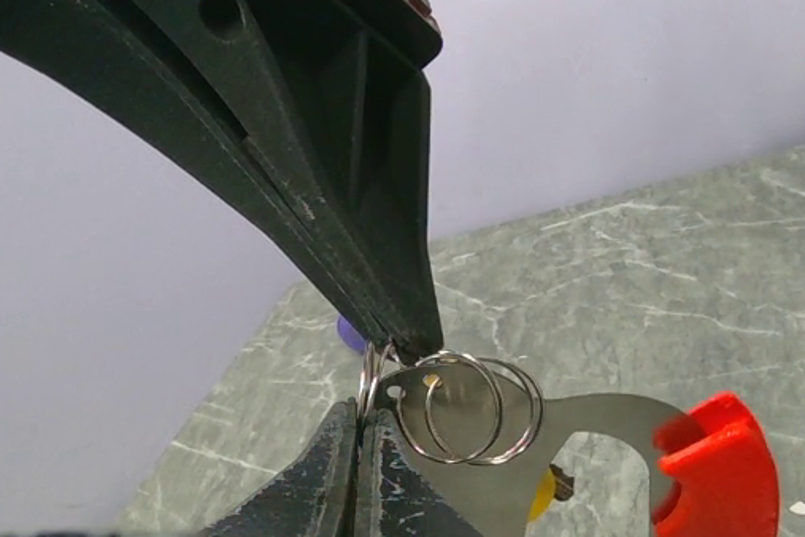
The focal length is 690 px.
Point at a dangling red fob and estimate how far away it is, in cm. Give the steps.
Location: (718, 488)
Edges: (675, 489), (778, 493)
Span in the image = √((778 - 675)² + (493 - 489)²) = 103 px
Real span ≈ 2.2 cm
Depth = focal length · real span / span in the image = 690 · 2.2 / 103 = 14.7 cm
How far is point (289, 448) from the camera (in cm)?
66.5
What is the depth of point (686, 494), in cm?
15.2
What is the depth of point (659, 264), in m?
0.612
